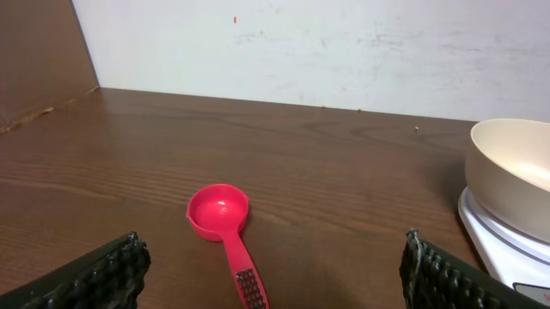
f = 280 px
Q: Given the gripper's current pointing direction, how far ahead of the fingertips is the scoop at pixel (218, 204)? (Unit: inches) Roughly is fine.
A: 8 inches more.
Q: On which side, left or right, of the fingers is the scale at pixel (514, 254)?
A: Right for the scale at pixel (514, 254).
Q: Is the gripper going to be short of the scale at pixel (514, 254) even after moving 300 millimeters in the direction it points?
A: no
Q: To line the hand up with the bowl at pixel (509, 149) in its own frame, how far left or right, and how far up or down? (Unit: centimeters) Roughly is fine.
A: To center the bowl at pixel (509, 149) on the tool axis, the gripper moves 29 centimeters right and 7 centimeters down.
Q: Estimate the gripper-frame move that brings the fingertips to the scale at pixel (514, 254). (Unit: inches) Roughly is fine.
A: In the end effector's own frame, reaching the scale at pixel (514, 254) takes a move of 9 inches right, 5 inches down and 5 inches forward.
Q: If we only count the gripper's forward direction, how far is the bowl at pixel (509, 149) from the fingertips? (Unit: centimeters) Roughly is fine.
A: 24 centimeters forward.
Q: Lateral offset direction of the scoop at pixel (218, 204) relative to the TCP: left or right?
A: Left for the scoop at pixel (218, 204).
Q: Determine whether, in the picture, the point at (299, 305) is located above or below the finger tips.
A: The point at (299, 305) appears below the finger tips in the picture.
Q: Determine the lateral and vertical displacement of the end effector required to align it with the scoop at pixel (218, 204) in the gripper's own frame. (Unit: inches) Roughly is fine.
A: It's 3 inches left and 5 inches down in the gripper's frame.
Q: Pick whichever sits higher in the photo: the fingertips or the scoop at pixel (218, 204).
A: In the photo, the scoop at pixel (218, 204) appears higher than the fingertips.
